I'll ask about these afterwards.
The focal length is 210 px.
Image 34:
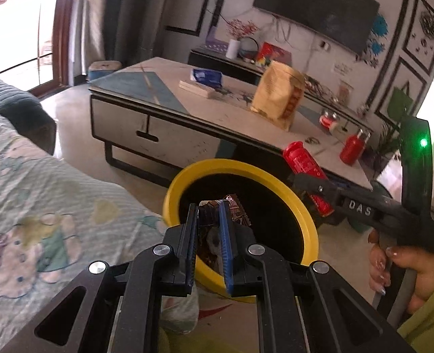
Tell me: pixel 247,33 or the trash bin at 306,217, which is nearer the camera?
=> trash bin at 306,217
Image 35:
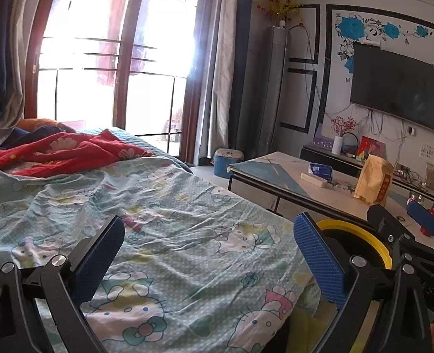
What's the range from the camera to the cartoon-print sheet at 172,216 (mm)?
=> 396
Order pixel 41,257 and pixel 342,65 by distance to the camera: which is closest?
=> pixel 41,257
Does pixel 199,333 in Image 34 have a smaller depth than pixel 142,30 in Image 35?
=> yes
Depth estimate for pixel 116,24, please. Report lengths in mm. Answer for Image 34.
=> 1431
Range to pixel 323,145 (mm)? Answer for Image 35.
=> 2223
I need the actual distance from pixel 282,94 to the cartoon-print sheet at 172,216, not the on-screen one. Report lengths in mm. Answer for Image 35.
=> 2535
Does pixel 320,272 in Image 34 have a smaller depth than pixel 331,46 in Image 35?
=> yes
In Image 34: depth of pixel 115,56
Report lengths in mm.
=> 1694
